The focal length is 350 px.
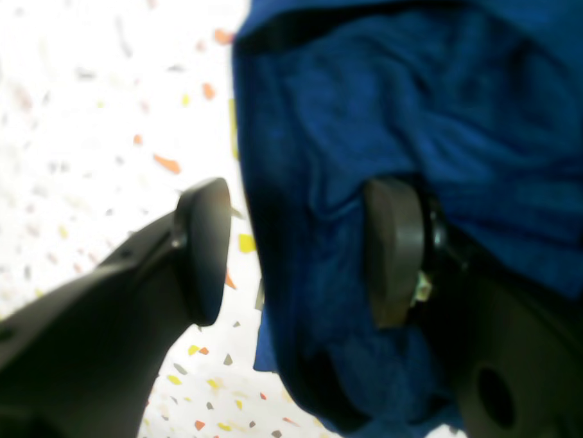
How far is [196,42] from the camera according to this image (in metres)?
0.163

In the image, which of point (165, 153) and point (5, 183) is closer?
point (165, 153)

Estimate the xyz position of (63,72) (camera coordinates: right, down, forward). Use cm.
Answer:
(-13.0, -8.4, 20.4)

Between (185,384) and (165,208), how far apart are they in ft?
0.498

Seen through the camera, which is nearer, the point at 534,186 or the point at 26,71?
the point at 534,186

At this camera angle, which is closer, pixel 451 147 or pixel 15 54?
pixel 451 147

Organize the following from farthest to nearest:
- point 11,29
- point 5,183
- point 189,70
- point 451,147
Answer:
1. point 5,183
2. point 11,29
3. point 189,70
4. point 451,147

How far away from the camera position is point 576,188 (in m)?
0.110

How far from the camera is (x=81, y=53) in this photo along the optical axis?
7.59 inches

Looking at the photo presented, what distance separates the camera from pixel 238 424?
27.3 cm

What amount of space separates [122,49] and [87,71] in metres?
0.031

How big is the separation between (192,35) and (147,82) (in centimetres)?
3.8

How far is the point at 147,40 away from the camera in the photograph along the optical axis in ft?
0.566

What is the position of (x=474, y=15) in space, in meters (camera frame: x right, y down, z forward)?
(0.055, -0.061, 0.102)

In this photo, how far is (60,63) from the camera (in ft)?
0.663

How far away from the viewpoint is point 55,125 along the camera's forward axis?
0.224 meters

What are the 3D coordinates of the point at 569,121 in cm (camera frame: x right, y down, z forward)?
(8.6, -3.0, 10.4)

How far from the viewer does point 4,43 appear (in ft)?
0.704

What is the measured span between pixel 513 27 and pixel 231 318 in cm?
20.4

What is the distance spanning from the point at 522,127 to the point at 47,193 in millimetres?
289

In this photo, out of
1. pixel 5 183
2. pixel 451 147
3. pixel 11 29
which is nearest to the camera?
pixel 451 147

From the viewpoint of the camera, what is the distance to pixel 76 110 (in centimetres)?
21.1
